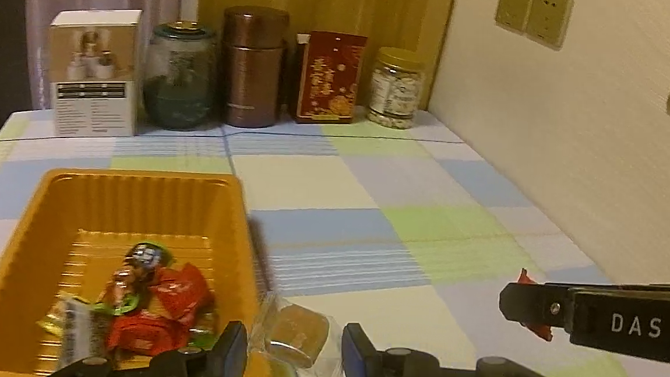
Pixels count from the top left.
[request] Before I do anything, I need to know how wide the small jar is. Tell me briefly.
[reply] roughly 9.6 centimeters
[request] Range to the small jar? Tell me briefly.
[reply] Maybe 75.0 centimeters.
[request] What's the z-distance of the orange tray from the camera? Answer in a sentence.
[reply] It's roughly 31.9 centimeters from the lens.
